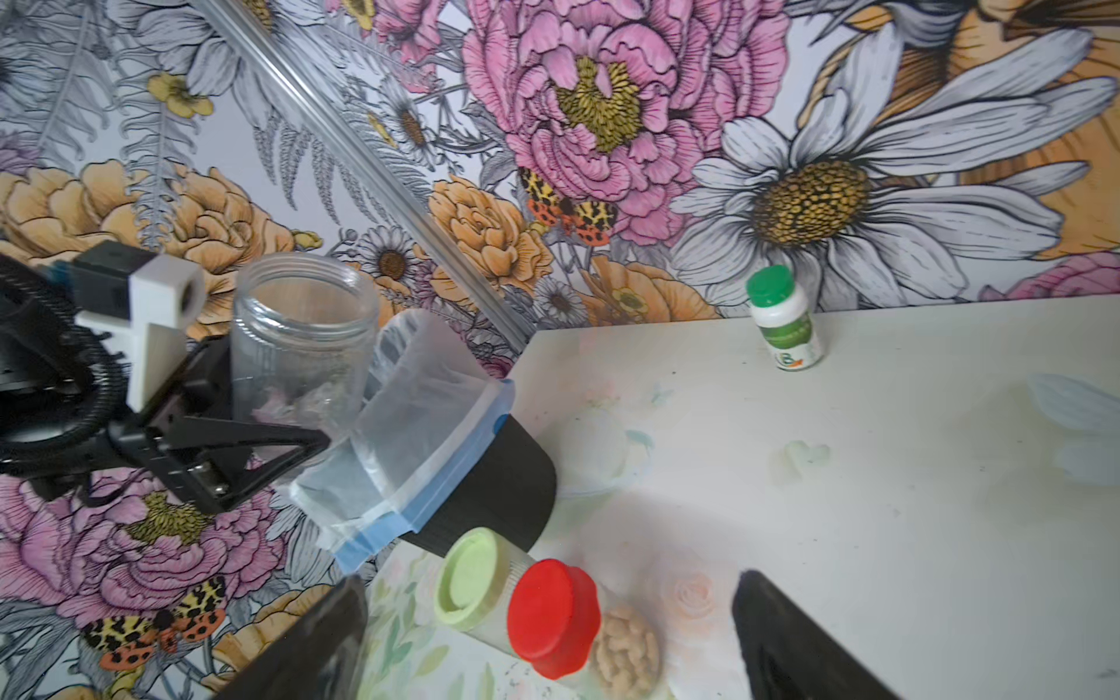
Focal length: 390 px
Operator: Pick the nearer of the printed butterfly at x=126, y=635 and the pale green round lid at x=476, y=562.
Robot: the pale green round lid
Operator: What's the camera's distance to the red lid at x=554, y=618 (cm)?
Robot: approx. 27.7 centimeters
Operator: Set the gripper width for the red lid at x=554, y=618: how wide is it (cm)?
Robot: approx. 6.8 centimeters
